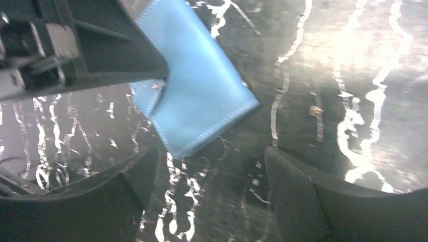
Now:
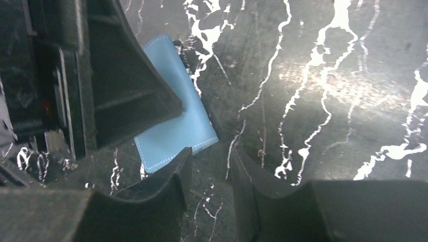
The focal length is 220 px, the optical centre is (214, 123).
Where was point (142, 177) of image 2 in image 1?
[171, 171]
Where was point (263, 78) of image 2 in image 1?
[301, 14]
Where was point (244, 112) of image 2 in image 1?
[284, 65]
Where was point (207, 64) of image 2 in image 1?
[225, 17]
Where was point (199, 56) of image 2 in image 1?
[212, 10]
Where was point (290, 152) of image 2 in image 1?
[356, 100]
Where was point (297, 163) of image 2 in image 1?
[367, 112]
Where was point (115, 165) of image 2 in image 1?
hidden
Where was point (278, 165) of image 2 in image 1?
[342, 119]
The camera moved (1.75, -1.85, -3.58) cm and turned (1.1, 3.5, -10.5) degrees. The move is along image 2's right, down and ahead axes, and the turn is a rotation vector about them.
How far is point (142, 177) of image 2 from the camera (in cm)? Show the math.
Match in image 1: (171, 171)
Lens distortion: small
With the camera's turn undone = (171, 171) rotated by (-1.1, -3.5, 10.5) degrees = (148, 166)
Disparity in y = 166 - 177 = -11 px
Pixels from centre = 166 - 123 = 43 px
Depth = (focal length * move down - pixels from centre * move ahead) / disparity = (220 * (-1.85) - 43 * (-3.58)) / (-11) = (-407 - (-153.94)) / (-11) = -253.06 / (-11) = 23.0 cm
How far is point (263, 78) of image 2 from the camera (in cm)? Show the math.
Match in image 1: (301, 14)
Lens distortion: small
With the camera's turn undone = (301, 14) rotated by (-1.1, -3.5, 10.5) degrees = (302, 38)
Disparity in y = 38 - 78 = -40 px
Pixels from centre = 38 - 123 = -85 px
Depth = (focal length * move down - pixels from centre * move ahead) / disparity = (220 * (-1.85) - (-85) * (-3.58)) / (-40) = (-407 - 304.3) / (-40) = -711.3 / (-40) = 17.8 cm
